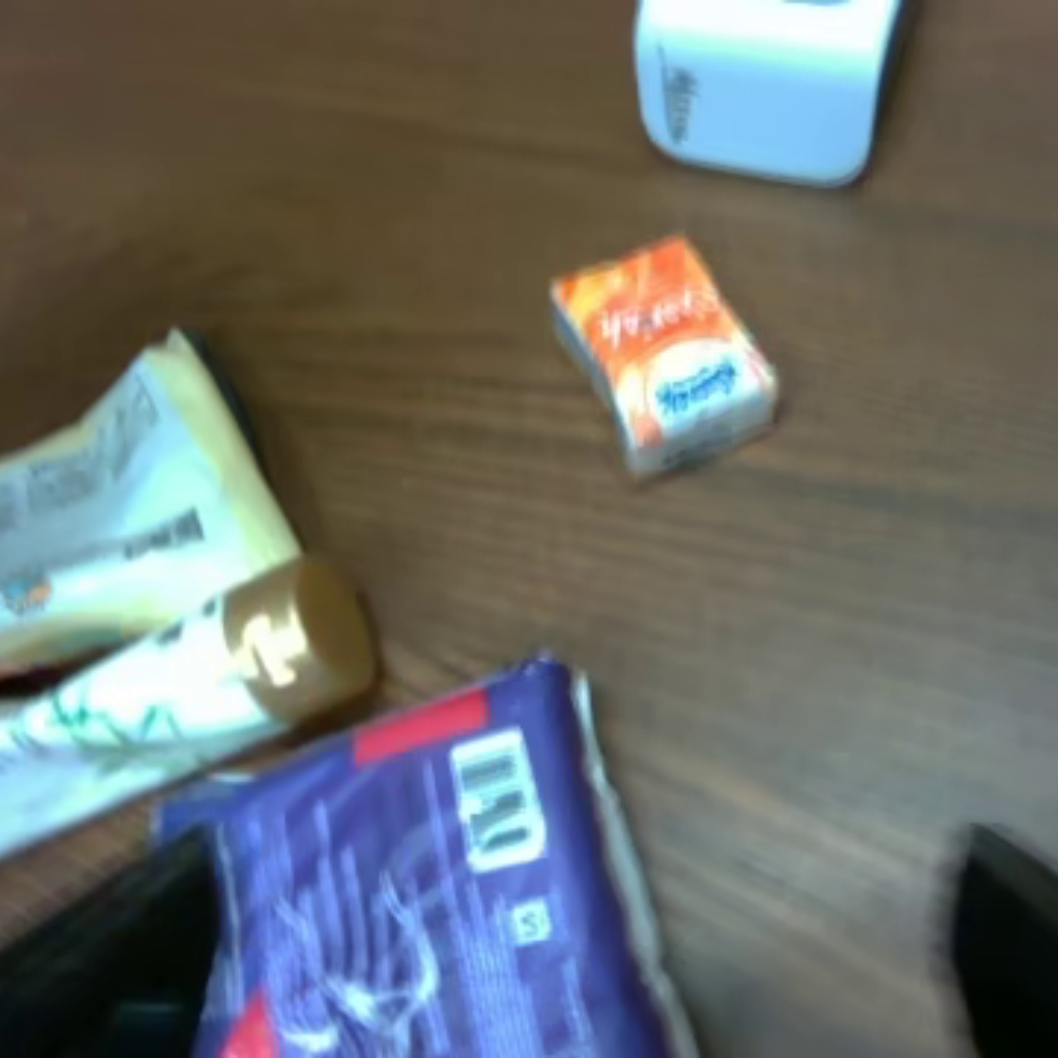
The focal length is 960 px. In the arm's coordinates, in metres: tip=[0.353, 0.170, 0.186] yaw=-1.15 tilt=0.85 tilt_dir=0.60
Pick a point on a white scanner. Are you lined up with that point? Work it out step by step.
White scanner: pixel (756, 69)
Spot straight below the gripper: (722, 911)
Offset right in the picture ≈ 0.029 m
Offset up in the picture ≈ 0.268 m
Picture right, in the arm's axes = (cos(yaw), sin(yaw)) = (cos(-1.15), sin(-1.15)) = (0.408, -0.913)
Picture up, in the arm's axes = (-sin(yaw), cos(yaw)) = (0.913, 0.408)
Move = offset right * picture right + offset up * picture up = 0.029 * (0.408, -0.913) + 0.268 * (0.913, 0.408) = (0.257, 0.083) m
Target = tip + move = (0.353, 0.170) + (0.257, 0.083) = (0.610, 0.253) m
Length of the move = sqrt(0.257^2 + 0.083^2) = 0.270 m
Lined up (within 0.02 m)? 0.270 >= 0.02, so no
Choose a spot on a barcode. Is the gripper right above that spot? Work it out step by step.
Barcode: pixel (504, 818)
Spot straight below the gripper: (722, 911)
Offset right in the picture ≈ -0.049 m
Offset up in the picture ≈ 0.021 m
Picture right, in the arm's axes = (cos(yaw), sin(yaw)) = (cos(-1.15), sin(-1.15)) = (0.408, -0.913)
Picture up, in the arm's axes = (-sin(yaw), cos(yaw)) = (0.913, 0.408)
Move = offset right * picture right + offset up * picture up = -0.049 * (0.408, -0.913) + 0.021 * (0.913, 0.408) = (-0.001, 0.053) m
Target = tip + move = (0.353, 0.170) + (-0.001, 0.053) = (0.352, 0.223) m
Length of the move = sqrt((-0.001)^2 + 0.053^2) = 0.053 m
Lined up (within 0.02 m)? 0.053 >= 0.02, so no
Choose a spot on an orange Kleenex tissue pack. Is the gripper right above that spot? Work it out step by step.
Orange Kleenex tissue pack: pixel (653, 333)
Spot straight below the gripper: (722, 911)
Offset right in the picture ≈ -0.012 m
Offset up in the picture ≈ 0.175 m
Picture right, in the arm's axes = (cos(yaw), sin(yaw)) = (cos(-1.15), sin(-1.15)) = (0.408, -0.913)
Picture up, in the arm's axes = (-sin(yaw), cos(yaw)) = (0.913, 0.408)
Move = offset right * picture right + offset up * picture up = -0.012 * (0.408, -0.913) + 0.175 * (0.913, 0.408) = (0.155, 0.082) m
Target = tip + move = (0.353, 0.170) + (0.155, 0.082) = (0.508, 0.252) m
Length of the move = sqrt(0.155^2 + 0.082^2) = 0.175 m
Lined up (within 0.02 m)? 0.175 >= 0.02, so no
